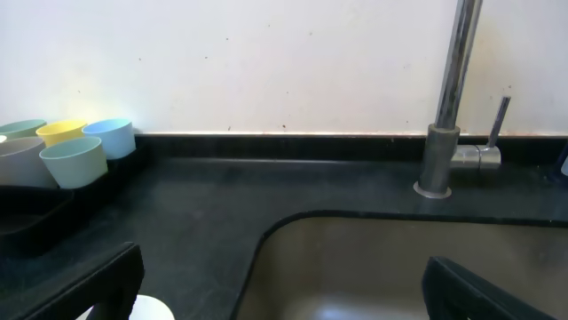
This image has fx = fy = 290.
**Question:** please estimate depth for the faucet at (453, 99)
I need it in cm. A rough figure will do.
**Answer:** 34cm.

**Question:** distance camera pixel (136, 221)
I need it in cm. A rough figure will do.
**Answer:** 39cm.

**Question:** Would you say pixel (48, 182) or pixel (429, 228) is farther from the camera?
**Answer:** Pixel (48, 182).

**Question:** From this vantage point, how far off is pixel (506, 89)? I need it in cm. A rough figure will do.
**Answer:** 42cm.

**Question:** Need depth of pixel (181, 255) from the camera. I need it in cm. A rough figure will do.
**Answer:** 33cm.

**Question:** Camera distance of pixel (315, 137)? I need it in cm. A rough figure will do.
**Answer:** 48cm.

